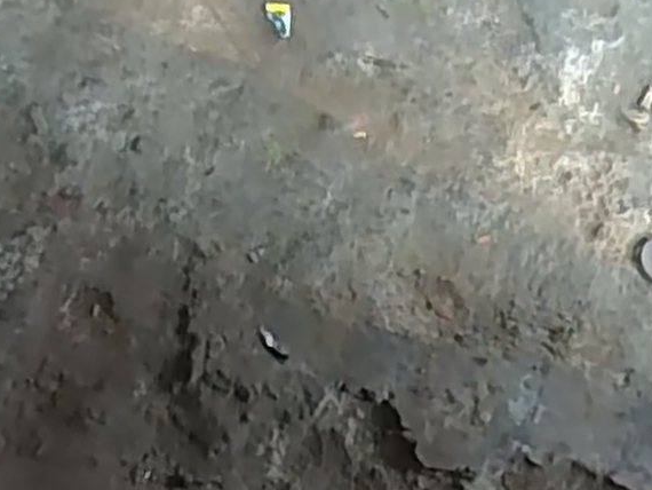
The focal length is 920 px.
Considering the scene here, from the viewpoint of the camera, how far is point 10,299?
713 millimetres

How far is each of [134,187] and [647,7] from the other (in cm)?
54.7

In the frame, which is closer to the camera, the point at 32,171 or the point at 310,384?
the point at 310,384

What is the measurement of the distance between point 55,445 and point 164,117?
1.001ft

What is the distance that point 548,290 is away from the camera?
0.751 metres

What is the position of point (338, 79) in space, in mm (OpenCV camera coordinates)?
(11, -155, 858)

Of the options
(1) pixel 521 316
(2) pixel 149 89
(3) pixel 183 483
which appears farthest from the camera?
(2) pixel 149 89

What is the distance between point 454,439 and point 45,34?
531 mm

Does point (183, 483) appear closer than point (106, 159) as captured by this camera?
Yes

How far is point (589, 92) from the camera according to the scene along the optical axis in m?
0.865

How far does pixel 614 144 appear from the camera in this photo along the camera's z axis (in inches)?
32.59

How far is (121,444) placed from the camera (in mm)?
673

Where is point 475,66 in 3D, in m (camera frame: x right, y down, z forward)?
(0.143, -0.170, 0.869)

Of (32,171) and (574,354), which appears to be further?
(32,171)

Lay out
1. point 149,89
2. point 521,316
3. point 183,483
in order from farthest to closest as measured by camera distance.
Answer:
point 149,89 → point 521,316 → point 183,483

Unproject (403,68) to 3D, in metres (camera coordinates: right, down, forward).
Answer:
(0.074, -0.168, 0.867)

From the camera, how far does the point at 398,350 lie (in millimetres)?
702

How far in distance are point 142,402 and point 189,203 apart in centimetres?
17.6

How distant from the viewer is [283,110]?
2.732 ft

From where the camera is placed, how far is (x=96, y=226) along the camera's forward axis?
75.2cm

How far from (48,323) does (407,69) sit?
1.317 feet

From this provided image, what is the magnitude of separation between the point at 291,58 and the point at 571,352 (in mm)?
380

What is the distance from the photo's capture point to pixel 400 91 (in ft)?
2.799
